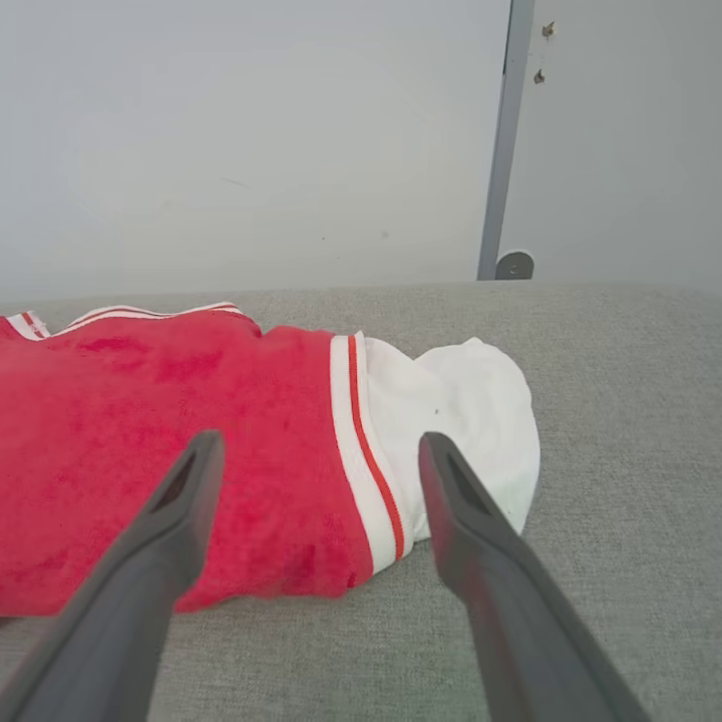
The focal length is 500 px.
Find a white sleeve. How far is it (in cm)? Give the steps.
Location: (451, 392)
Endpoints: (377, 440), (535, 426)
Size in the image = sqrt((535 - 377)^2 + (440 - 426)^2) = 159 px
Physical size: about 6.2 cm
Distance = focal length * physical size / size in the image = 500 * 6.2 / 159 = 19.5 cm
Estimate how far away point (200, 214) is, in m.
0.51
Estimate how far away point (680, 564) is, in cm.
17.6
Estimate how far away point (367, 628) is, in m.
0.17
